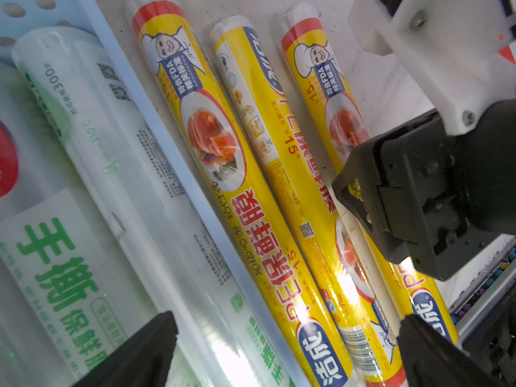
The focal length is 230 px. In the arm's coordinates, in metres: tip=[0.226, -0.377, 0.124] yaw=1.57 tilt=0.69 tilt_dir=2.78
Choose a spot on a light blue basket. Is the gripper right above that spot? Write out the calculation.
Light blue basket: at (18, 10)
Going straight down, the gripper lands at: (262, 290)
Offset right in the picture ≈ -0.137 m
Offset up in the picture ≈ 0.145 m
Picture right, in the arm's axes = (cos(yaw), sin(yaw)) = (cos(1.57), sin(1.57)) = (0.001, 1.000)
Picture up, in the arm's axes = (-sin(yaw), cos(yaw)) = (-1.000, 0.001)
Move = offset right · picture right + offset up · picture up = -0.137 · (0.001, 1.000) + 0.145 · (-1.000, 0.001) = (-0.145, -0.137) m
Target = tip + move = (0.226, -0.377) + (-0.145, -0.137) = (0.081, -0.514) m
Length of the move = √((-0.145)² + (-0.137)²) = 0.199 m
Lined up (within 0.02 m)? 0.199 ≥ 0.02, so no
